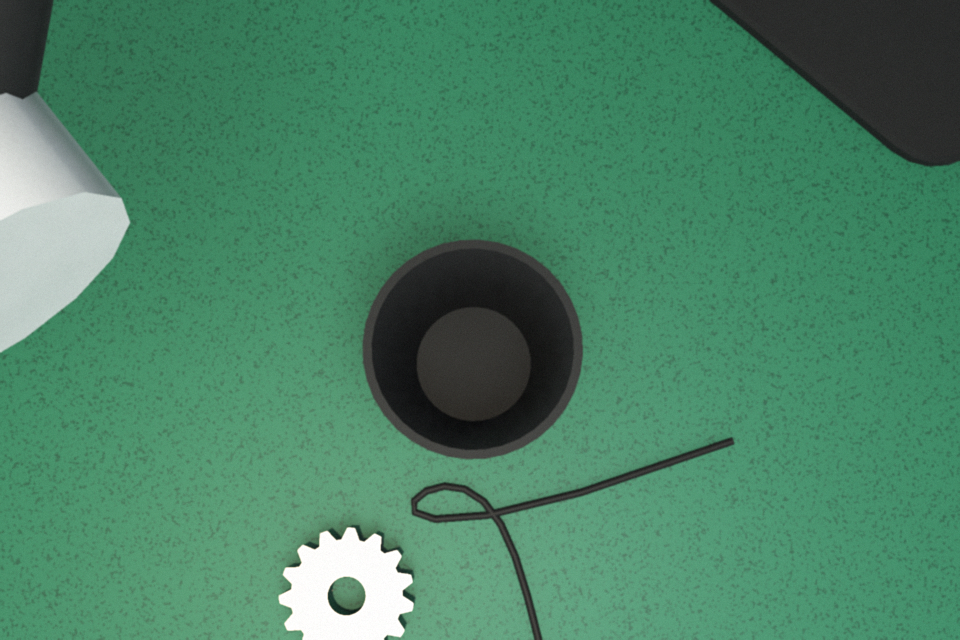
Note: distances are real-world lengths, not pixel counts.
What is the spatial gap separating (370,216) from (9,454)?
6.62 inches

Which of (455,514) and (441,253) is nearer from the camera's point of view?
(441,253)

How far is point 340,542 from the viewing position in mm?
414

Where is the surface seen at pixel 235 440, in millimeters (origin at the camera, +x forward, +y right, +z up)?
(435, -95, -47)

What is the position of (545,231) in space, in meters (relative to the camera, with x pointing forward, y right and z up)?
(0.444, 0.026, 0.035)

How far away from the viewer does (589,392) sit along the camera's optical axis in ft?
1.433

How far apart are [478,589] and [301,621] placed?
68 mm

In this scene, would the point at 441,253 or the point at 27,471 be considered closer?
the point at 441,253

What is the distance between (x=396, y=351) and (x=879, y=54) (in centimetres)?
22.5

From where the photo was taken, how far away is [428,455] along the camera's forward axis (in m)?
0.434

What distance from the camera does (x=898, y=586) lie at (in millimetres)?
429

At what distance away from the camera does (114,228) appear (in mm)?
201

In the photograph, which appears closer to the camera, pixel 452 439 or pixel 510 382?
pixel 452 439

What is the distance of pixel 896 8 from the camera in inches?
17.47

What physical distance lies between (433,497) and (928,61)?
0.853ft

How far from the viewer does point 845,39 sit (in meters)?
0.442

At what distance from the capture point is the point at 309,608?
0.411m

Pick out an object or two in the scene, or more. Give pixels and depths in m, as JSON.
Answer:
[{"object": "gear", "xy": [360, 565], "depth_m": 0.413}]
